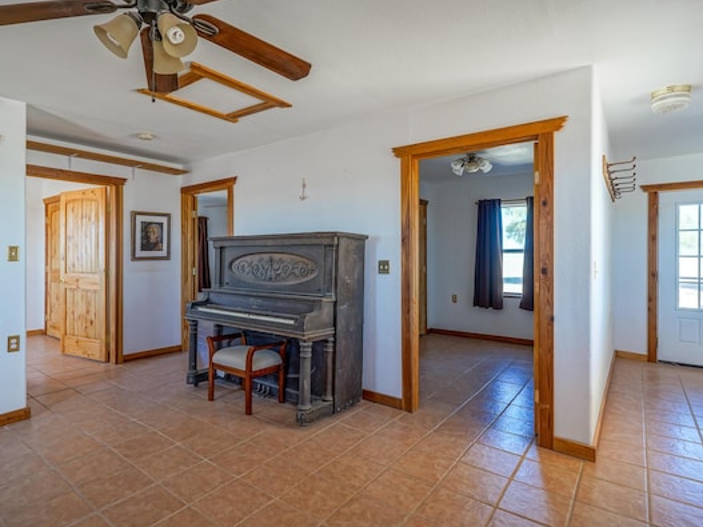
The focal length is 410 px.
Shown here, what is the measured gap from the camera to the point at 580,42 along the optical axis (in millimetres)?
2212

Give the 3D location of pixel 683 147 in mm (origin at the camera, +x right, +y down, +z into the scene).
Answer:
(3422, -1199, 4352)

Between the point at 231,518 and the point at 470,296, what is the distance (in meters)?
4.95

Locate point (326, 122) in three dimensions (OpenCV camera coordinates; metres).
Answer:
(-0.22, -1.20, 3.50)

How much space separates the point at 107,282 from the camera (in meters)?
4.51

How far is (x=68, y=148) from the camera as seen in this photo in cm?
398

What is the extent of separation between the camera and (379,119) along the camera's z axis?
3356 mm

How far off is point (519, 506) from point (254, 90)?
288cm

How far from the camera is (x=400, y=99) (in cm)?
303

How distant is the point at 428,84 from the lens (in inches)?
109

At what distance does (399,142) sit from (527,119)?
946 millimetres

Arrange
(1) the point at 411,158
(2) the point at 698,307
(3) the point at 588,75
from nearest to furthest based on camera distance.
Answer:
(3) the point at 588,75 → (1) the point at 411,158 → (2) the point at 698,307

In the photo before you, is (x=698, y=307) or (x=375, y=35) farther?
(x=698, y=307)

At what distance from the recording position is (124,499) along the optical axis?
6.67 feet

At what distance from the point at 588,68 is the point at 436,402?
8.50 ft

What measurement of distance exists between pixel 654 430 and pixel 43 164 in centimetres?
563

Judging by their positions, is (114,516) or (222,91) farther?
(222,91)

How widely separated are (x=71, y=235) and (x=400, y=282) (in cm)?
411

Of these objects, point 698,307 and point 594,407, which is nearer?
point 594,407

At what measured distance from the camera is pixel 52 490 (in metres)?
2.10

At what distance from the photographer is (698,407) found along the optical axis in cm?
341

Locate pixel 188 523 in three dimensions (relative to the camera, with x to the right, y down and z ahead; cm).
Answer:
(-74, 117, 186)

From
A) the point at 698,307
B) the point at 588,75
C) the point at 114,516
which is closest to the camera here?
the point at 114,516
